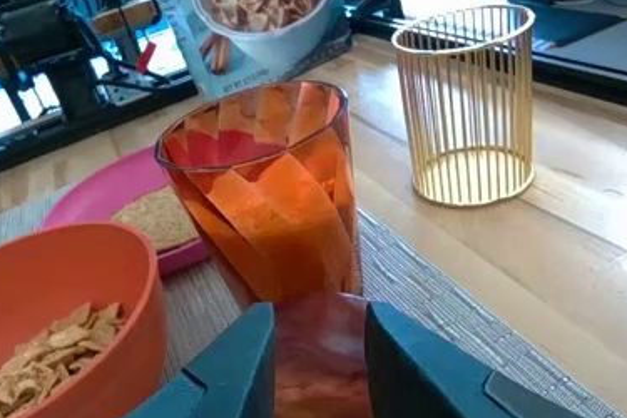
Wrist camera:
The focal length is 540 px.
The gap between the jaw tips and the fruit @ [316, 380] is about 9.1 centimeters.
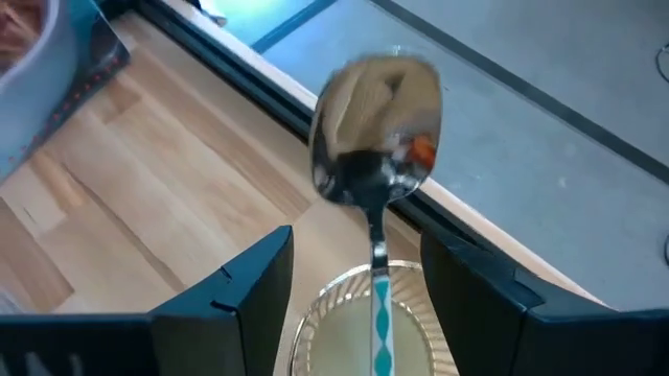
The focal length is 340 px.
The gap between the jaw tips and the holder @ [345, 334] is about 14.2 centimeters.
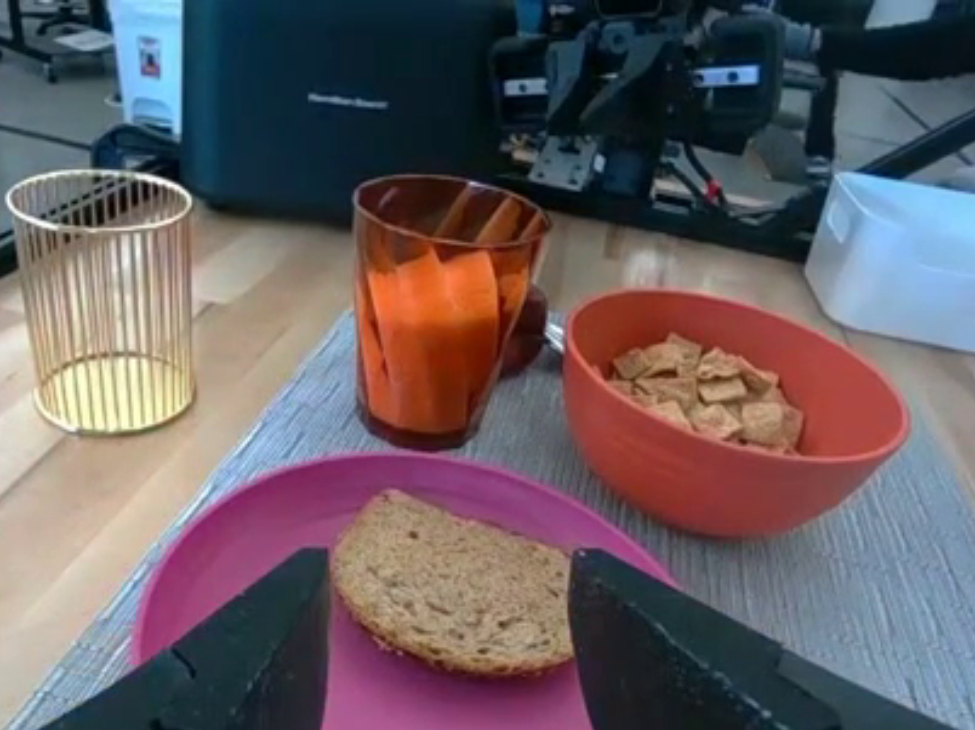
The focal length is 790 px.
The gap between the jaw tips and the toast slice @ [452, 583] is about 17.8 centimeters.
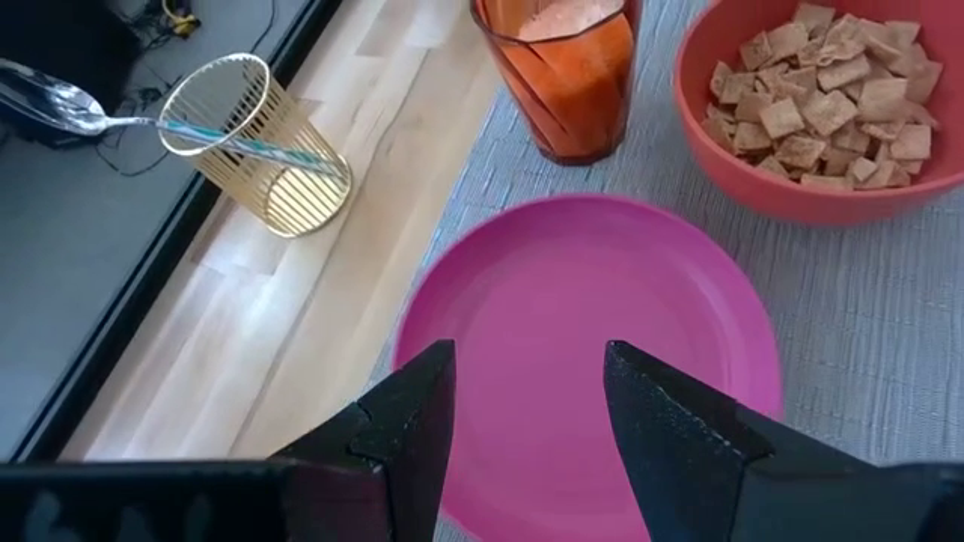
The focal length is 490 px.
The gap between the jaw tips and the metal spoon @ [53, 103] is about 31.4 centimeters.
